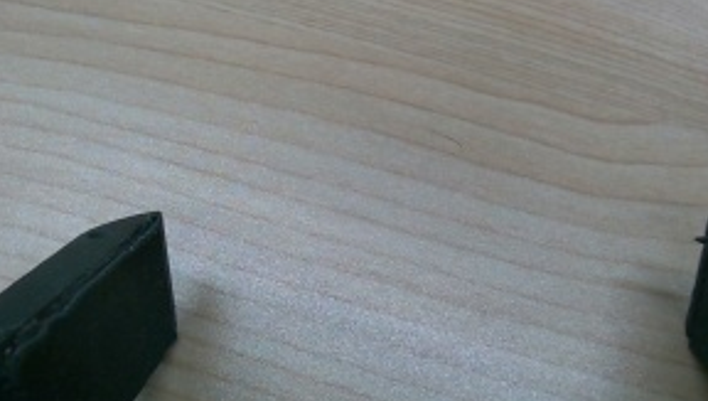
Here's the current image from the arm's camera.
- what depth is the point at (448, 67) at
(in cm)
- About 12.1 cm from the camera.
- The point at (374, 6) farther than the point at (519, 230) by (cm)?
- Just about 2.8 cm.
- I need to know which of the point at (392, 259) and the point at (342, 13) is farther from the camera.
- The point at (342, 13) is deeper.
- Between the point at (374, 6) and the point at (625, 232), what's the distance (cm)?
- About 7.8 cm.
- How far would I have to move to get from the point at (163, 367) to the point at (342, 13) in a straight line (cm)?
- Best guess: 8.8 cm.
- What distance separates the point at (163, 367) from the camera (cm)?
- 9.5 cm from the camera.
